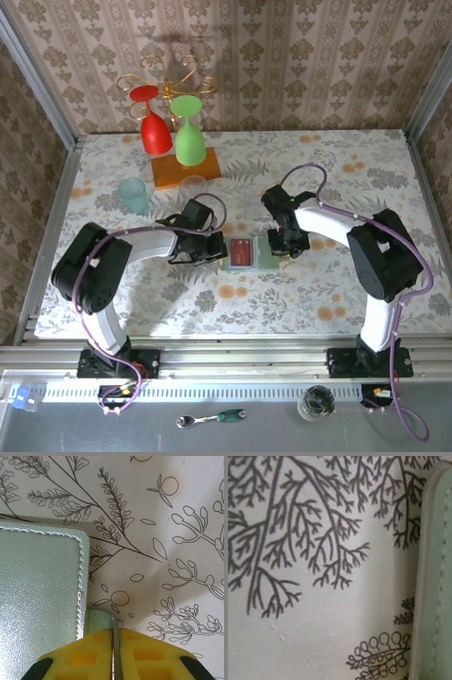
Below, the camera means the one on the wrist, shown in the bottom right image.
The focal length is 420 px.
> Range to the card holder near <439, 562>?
~7.8 cm.
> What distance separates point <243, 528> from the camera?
~6.9 cm.
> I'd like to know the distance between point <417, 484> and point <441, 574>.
~1.7 cm.
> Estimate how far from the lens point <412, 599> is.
~8.3 cm.
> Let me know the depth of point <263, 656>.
~7.5 cm.
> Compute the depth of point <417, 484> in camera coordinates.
~7.7 cm.
